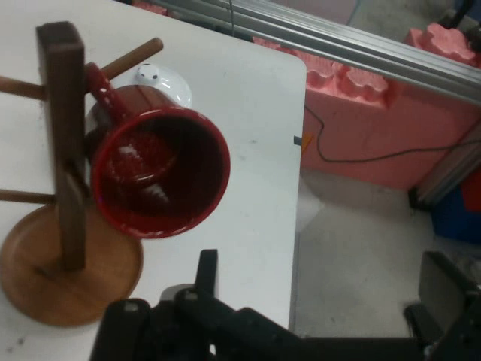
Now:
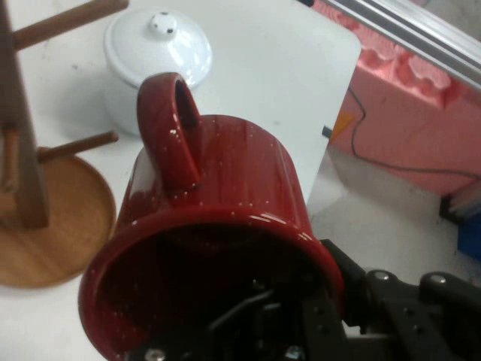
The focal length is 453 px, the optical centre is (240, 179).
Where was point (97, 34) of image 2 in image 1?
hidden
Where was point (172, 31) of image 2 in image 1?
[156, 77]
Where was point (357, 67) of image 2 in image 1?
[304, 89]
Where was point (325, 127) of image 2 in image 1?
[295, 137]
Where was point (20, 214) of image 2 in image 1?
[61, 258]
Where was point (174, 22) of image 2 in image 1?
[157, 70]
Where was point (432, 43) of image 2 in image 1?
[364, 53]
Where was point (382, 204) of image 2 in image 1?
[358, 207]
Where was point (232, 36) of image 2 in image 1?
[197, 79]
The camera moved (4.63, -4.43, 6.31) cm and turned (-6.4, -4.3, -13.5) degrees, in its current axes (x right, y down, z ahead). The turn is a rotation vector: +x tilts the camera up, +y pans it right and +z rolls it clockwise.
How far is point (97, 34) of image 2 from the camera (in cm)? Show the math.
Match in image 1: hidden, so can't triangulate
Depth ≈ 59.5 cm
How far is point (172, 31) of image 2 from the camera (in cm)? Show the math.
Match in image 1: (156, 77)
Lens distortion: small
Without the rotation = (156, 77) rotated by (6.4, 4.3, 13.5) degrees = (221, 10)
Parallax in x = 221 - 172 = 49 px
Pixels from centre = 221 - 240 = -19 px
Depth = (focal length × move right - pixels from centre × move ahead) / parallax = (453 × 4.63 - (-19) × 6.31) / 49 = (2097.39 - (-119.89)) / 49 = 2217.28 / 49 = 45.3 cm
